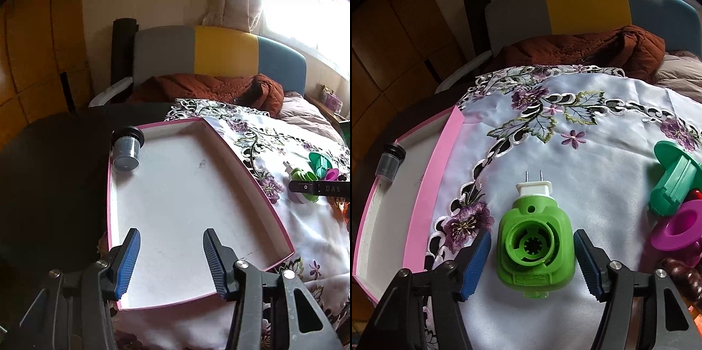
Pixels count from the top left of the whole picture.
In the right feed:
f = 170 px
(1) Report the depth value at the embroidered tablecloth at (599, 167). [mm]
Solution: 147 millimeters
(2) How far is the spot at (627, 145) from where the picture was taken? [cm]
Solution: 15.3 centimeters
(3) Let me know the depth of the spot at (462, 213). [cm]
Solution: 15.3 centimeters
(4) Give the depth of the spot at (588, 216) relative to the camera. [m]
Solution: 0.126 meters
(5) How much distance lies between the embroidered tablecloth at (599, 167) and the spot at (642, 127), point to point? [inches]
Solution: 3.6 inches
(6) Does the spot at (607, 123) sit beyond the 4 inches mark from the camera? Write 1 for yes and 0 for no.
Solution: 1
